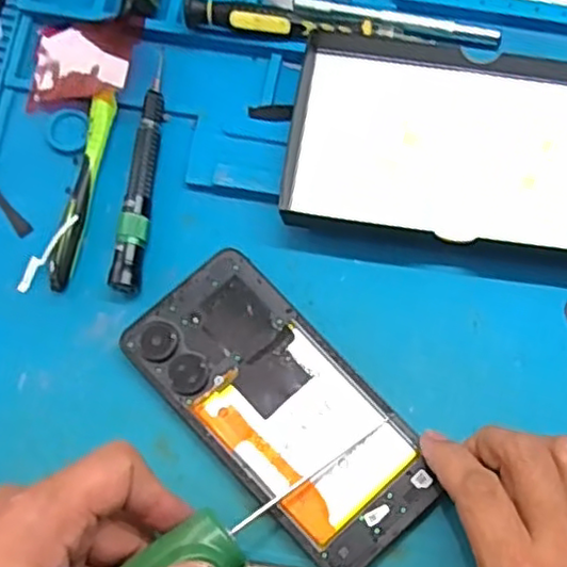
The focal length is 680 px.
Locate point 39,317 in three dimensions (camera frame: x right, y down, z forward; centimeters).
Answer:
(-12.1, 2.2, 38.5)

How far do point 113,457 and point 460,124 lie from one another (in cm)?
24.1

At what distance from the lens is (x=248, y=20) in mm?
403

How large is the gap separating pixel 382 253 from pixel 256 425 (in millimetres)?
113

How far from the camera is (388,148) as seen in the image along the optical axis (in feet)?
1.24

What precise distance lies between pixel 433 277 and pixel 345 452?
0.10m

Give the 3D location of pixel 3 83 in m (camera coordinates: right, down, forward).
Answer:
(-0.143, -0.099, 0.433)

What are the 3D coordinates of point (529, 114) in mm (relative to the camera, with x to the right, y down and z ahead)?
(131, -88, 369)

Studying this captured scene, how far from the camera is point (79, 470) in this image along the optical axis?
28.3 cm

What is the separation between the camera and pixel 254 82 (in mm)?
413

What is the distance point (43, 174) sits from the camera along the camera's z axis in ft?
1.36

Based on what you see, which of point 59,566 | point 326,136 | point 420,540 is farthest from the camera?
point 326,136

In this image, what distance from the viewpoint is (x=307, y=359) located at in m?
0.35

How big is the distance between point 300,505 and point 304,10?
0.27 m

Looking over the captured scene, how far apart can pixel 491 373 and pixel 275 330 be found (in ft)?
0.37

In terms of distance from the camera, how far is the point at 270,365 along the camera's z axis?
0.35 metres

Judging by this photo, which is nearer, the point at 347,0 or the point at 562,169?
the point at 562,169

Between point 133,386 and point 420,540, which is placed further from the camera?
point 133,386

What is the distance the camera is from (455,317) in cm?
35.0

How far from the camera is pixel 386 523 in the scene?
308mm

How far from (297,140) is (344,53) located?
5.6 cm

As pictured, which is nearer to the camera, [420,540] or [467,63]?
[420,540]

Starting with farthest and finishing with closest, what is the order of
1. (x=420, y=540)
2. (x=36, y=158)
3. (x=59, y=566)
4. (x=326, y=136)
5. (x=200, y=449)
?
(x=36, y=158)
(x=326, y=136)
(x=200, y=449)
(x=420, y=540)
(x=59, y=566)
